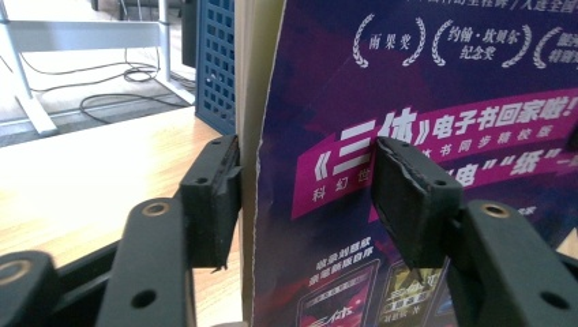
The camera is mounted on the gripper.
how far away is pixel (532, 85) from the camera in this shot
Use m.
0.122 m

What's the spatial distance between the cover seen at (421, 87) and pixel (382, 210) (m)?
0.051 m

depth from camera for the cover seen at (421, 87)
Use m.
0.111 m

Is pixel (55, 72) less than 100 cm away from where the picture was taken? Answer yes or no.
no

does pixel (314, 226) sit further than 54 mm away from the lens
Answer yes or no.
yes

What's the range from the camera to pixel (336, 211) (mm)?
105 mm

